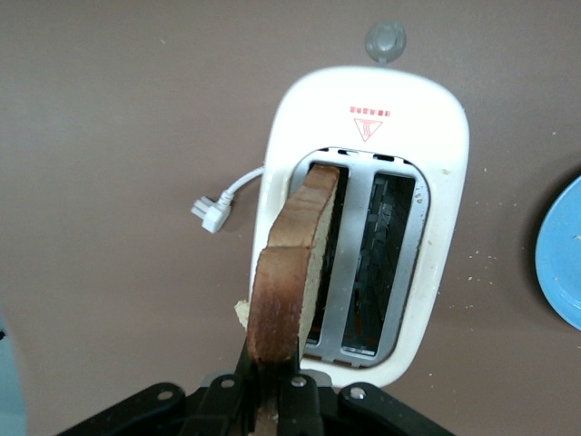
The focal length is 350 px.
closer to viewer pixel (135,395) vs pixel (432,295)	pixel (135,395)
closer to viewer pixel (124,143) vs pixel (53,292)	pixel (124,143)
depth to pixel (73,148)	423 millimetres
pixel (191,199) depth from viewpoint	414 millimetres
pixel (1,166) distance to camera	444 millimetres
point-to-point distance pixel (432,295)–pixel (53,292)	491 millimetres
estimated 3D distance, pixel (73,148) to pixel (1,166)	110 millimetres
